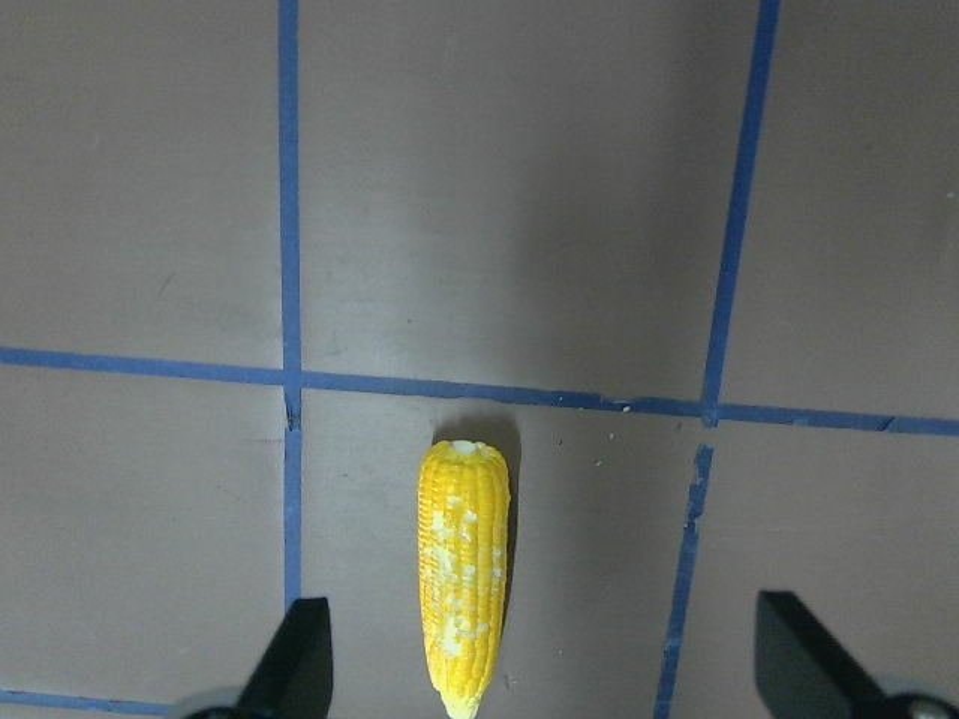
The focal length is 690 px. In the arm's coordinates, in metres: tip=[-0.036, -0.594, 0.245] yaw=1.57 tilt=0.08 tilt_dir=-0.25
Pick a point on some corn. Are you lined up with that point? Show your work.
Corn: pixel (465, 483)
Spot straight below the gripper: (516, 381)
Gap right in the image ~ -0.028 m
Gap up in the image ~ -0.043 m
Image right, in the arm's axes = (cos(yaw), sin(yaw)) = (cos(1.57), sin(1.57)) = (0.001, 1.000)
Image up, in the arm's axes = (-sin(yaw), cos(yaw)) = (-1.000, 0.001)
Move = gap right * image right + gap up * image up = -0.028 * (0.001, 1.000) + (-0.043) * (-1.000, 0.001) = (0.043, -0.028) m
Goal = tip + move = (-0.036, -0.594) + (0.043, -0.028) = (0.007, -0.622) m
Distance to move = sqrt(0.043**2 + (-0.028)**2) = 0.051 m
Lined up (within 0.02 m)? 0.051 >= 0.02, so no
